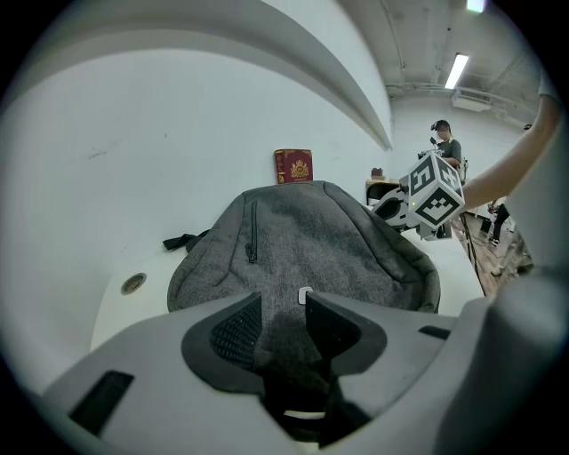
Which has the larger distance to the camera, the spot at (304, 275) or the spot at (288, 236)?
spot at (288, 236)
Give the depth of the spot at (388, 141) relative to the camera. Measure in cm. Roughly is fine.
207
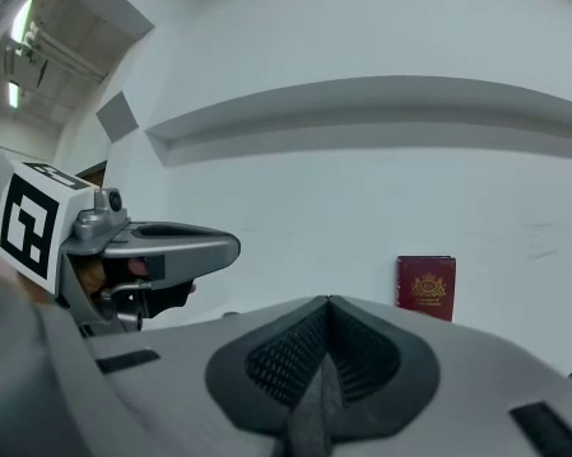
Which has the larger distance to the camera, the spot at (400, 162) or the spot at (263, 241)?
spot at (263, 241)
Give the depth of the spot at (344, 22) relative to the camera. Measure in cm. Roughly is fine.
42
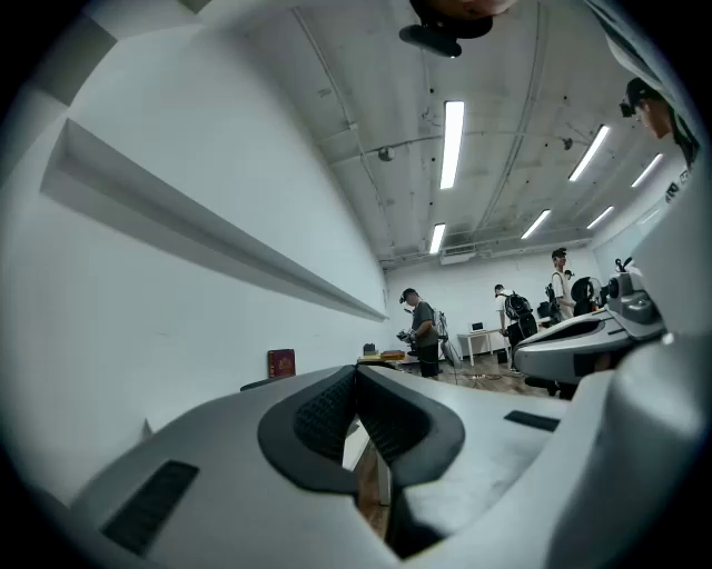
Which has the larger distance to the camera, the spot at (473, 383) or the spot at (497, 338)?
spot at (497, 338)
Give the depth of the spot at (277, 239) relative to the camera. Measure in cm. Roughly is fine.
85
